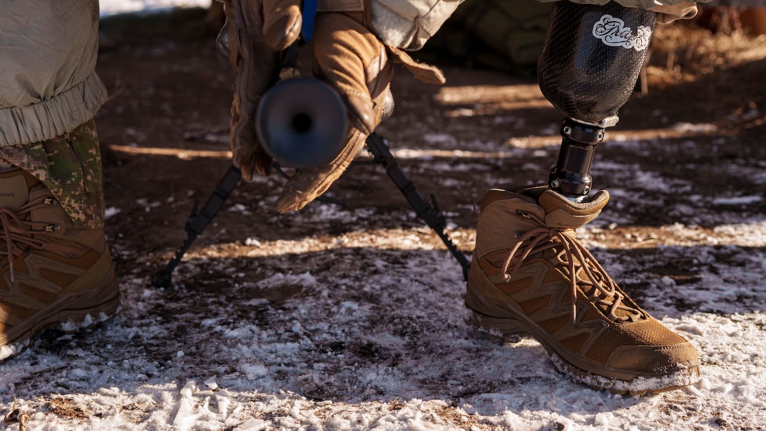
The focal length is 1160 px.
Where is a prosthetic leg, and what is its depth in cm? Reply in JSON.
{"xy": [551, 216], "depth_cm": 122.0}
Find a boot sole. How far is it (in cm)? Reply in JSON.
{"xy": [12, 339], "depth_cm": 121.6}
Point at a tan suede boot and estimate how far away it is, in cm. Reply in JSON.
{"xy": [9, 287], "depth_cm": 124.5}
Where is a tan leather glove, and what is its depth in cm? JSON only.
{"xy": [349, 78], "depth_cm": 108.1}
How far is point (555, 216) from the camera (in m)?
1.22
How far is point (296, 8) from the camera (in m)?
1.08
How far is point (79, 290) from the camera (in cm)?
127.1
